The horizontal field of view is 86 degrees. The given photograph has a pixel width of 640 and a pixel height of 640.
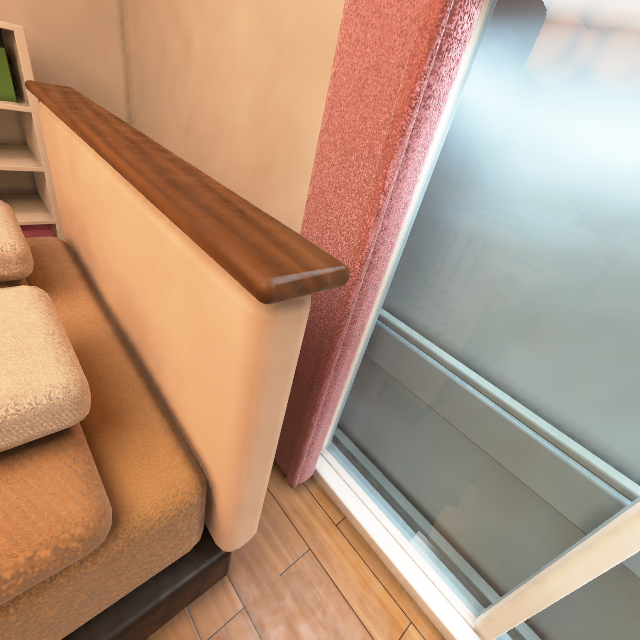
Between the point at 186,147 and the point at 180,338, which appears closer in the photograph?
the point at 180,338

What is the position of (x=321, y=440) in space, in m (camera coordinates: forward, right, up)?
(1.211, 0.005, -0.432)

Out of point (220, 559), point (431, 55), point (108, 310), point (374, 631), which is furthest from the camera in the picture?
point (108, 310)

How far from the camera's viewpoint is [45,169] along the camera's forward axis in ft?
5.983

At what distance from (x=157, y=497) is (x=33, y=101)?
2019 mm

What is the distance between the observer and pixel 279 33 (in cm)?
125.1

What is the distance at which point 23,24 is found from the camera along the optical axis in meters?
1.954

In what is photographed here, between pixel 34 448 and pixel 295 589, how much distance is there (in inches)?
34.10

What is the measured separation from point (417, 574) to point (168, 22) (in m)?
2.775

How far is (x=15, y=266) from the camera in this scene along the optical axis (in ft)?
3.477

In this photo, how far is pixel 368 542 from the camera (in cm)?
121.9

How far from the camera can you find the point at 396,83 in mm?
640

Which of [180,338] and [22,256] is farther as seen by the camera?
[22,256]

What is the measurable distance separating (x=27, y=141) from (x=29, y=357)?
6.903 feet

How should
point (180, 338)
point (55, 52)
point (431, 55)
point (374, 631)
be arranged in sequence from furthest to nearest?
point (55, 52), point (374, 631), point (180, 338), point (431, 55)

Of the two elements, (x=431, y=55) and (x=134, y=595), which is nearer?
(x=431, y=55)

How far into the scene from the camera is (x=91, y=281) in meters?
1.381

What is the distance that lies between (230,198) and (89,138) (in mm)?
482

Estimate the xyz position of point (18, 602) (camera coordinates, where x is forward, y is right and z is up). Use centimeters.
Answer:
(58.0, -51.7, -48.5)

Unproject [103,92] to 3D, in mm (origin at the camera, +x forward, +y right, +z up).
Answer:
(2341, -1499, 1575)

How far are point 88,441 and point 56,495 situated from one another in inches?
7.54

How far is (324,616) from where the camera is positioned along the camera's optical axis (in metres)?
1.031

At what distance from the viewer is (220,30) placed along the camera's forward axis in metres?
1.500
